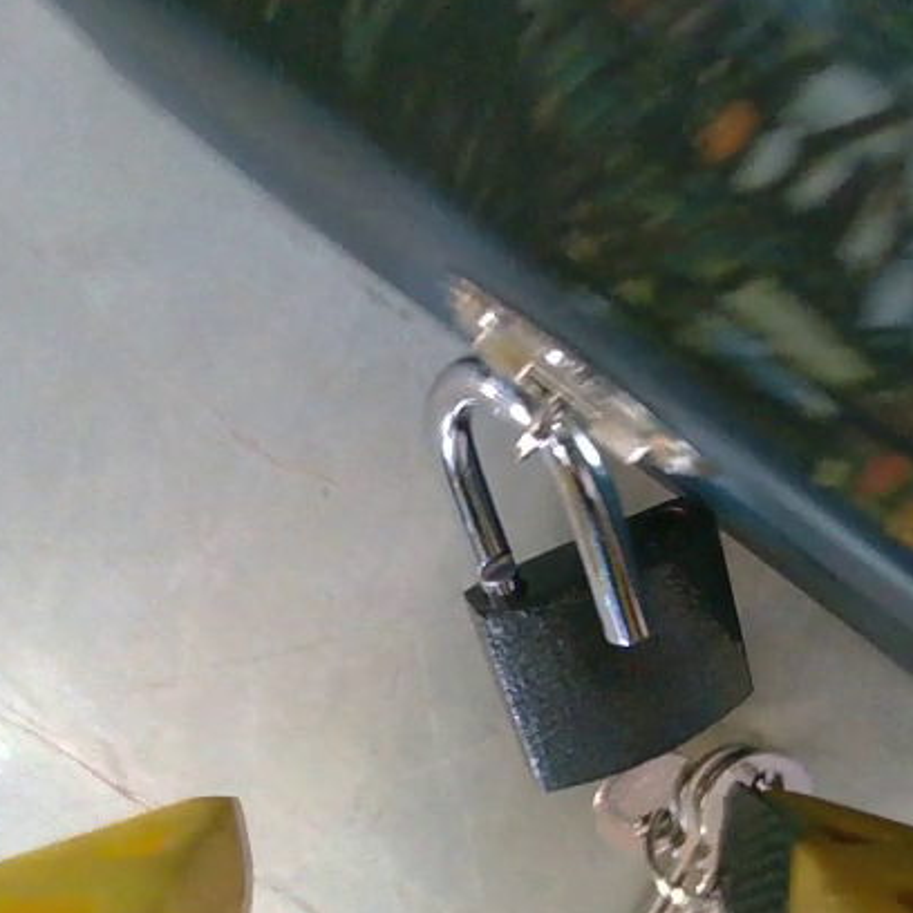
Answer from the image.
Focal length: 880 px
1. Starting at the middle of the photo, does the path to the key @ [674, 858] head away from or towards the left border?
Away from.
2. If y increases upward from the bottom of the image, is the y of the padlock @ [607, 632] minus the y of the key @ [674, 858] positive or negative?
Positive.
